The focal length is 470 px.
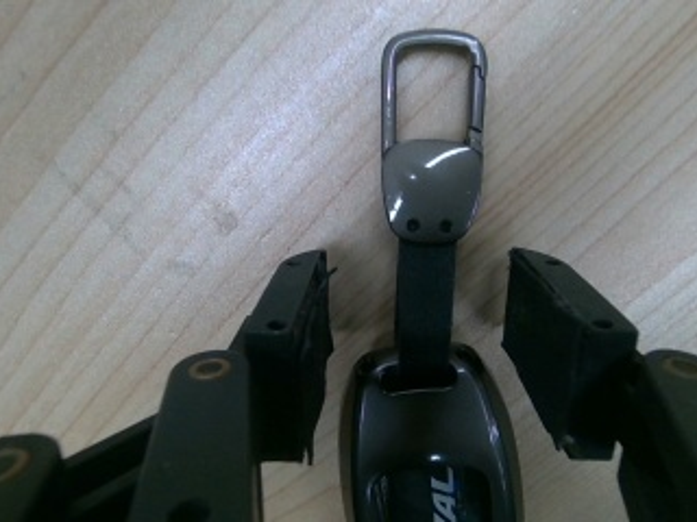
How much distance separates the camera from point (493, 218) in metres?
0.106

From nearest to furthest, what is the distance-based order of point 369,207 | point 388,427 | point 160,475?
point 160,475
point 388,427
point 369,207

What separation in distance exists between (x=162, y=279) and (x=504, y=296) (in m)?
0.081

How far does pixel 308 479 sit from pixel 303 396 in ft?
0.213

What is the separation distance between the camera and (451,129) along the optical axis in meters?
0.102

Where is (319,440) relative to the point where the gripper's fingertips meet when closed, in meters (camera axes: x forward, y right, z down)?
(0.009, -0.022, 0.039)

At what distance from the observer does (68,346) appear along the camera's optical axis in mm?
121

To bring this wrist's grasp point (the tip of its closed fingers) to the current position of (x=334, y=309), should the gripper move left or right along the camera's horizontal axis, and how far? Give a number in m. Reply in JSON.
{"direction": "left", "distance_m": 0.018}

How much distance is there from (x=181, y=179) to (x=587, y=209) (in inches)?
3.60

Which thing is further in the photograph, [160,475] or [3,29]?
[3,29]

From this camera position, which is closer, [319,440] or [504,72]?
[504,72]

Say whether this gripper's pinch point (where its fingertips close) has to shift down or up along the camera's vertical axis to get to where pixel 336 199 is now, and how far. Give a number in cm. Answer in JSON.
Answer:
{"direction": "up", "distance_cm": 2.2}

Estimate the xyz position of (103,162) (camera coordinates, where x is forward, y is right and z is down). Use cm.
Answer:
(10.9, -5.5, -2.2)

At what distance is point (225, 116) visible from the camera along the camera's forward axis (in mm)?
105

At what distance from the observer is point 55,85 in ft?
0.348

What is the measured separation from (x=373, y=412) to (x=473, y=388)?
19mm

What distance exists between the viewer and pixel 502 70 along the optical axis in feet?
0.322

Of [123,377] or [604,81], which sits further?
[123,377]

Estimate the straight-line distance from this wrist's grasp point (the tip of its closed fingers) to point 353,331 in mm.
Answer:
17

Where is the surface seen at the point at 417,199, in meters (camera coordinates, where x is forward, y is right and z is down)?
(0.083, 0.012, -0.011)

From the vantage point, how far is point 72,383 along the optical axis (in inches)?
4.87

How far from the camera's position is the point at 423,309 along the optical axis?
0.086 m

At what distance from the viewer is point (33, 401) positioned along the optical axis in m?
0.126

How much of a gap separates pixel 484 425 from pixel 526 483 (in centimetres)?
5.1

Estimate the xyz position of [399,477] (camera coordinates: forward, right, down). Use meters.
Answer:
(0.085, 0.009, 0.039)

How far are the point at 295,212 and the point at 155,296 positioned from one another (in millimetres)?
40

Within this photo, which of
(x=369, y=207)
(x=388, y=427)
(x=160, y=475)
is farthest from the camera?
(x=369, y=207)
